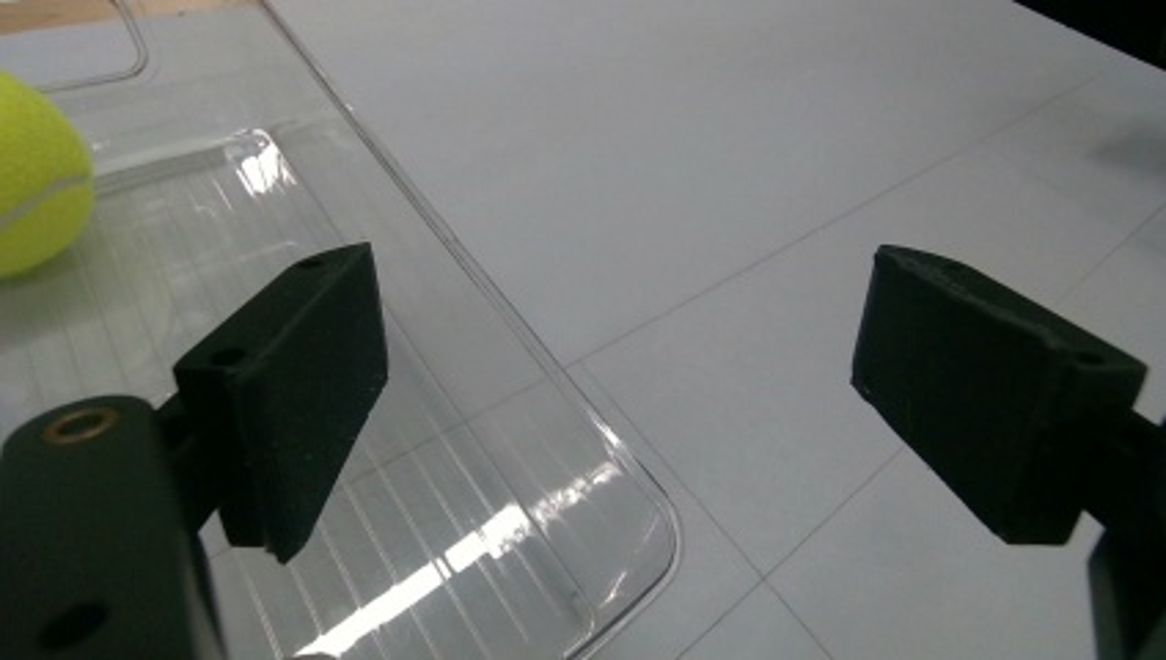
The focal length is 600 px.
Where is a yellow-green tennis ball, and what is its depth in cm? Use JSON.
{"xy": [45, 171], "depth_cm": 17.8}
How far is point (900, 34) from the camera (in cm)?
43.9
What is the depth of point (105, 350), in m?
0.192
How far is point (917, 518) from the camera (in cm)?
19.5
